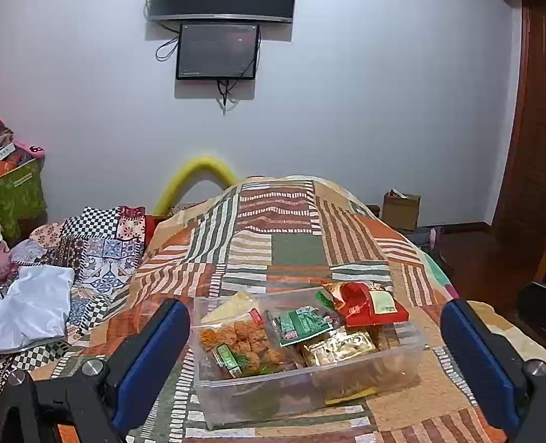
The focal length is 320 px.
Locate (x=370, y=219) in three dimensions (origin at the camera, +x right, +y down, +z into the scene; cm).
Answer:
(26.5, -0.5, 82.9)

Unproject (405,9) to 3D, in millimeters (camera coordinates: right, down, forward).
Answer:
(728, -1245, 1411)

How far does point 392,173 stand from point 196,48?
1.34m

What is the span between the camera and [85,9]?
3.793ft

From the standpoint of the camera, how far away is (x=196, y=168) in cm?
159.8

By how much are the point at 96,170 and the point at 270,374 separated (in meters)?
1.64

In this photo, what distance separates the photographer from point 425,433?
0.793 feet

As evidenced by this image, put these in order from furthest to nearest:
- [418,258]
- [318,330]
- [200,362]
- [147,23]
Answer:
1. [147,23]
2. [418,258]
3. [318,330]
4. [200,362]

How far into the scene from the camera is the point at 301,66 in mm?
1491

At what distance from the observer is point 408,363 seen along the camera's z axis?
0.30 m

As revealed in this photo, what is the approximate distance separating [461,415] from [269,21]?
163.9 cm

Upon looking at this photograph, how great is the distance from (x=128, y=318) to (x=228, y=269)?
20.4 cm

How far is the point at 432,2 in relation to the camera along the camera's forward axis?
139.9 centimetres

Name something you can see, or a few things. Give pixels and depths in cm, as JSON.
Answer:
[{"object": "gold foil packet", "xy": [341, 348], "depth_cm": 30.8}, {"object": "green packet", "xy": [303, 325], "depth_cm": 32.5}, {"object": "red packet", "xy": [367, 305], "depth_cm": 33.0}, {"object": "snack bin", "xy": [311, 387], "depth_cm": 28.3}]

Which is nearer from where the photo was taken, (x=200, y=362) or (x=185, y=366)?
(x=200, y=362)

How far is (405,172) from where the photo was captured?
1.84 meters

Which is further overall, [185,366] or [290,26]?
[290,26]

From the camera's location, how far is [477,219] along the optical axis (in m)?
2.12
